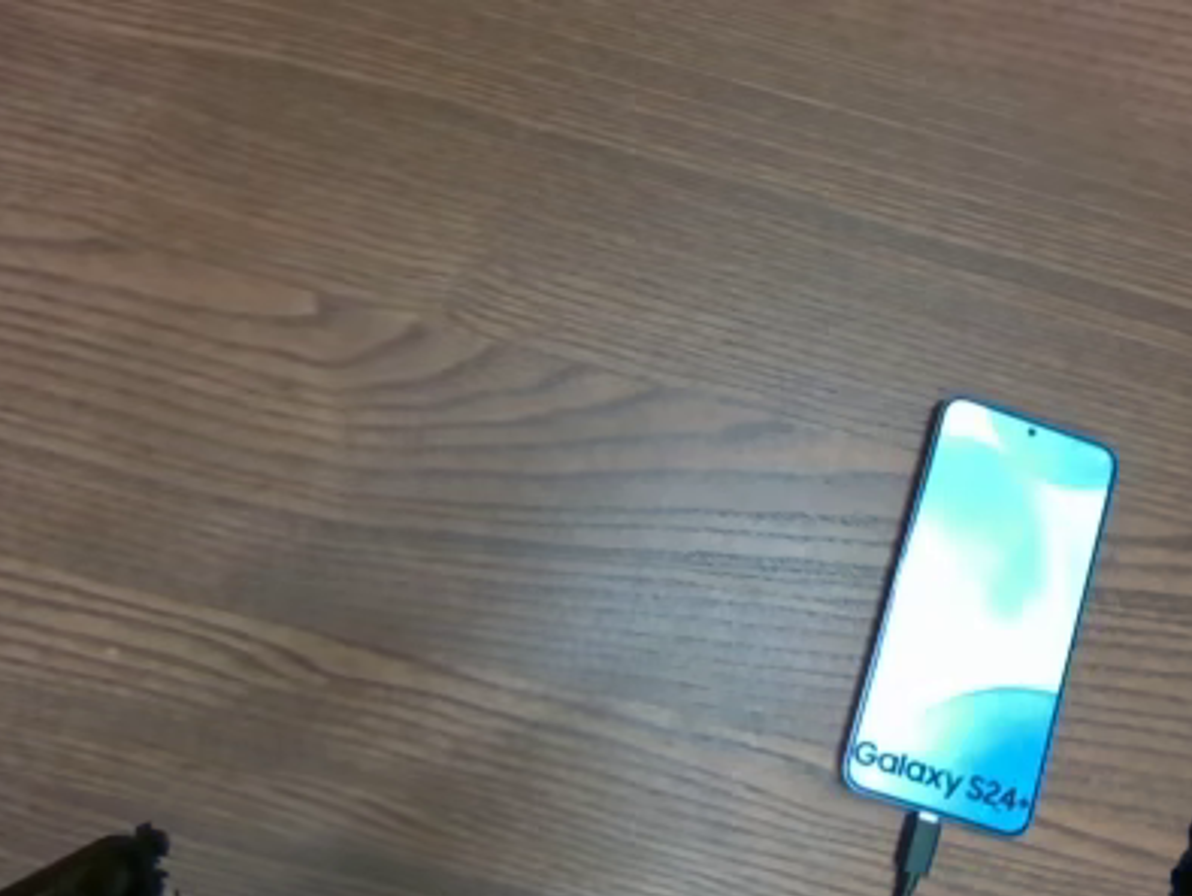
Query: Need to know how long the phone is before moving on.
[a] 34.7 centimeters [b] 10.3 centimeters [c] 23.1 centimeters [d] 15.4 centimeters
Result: d
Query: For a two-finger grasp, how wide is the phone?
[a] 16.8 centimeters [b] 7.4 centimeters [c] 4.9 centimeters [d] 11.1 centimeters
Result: b
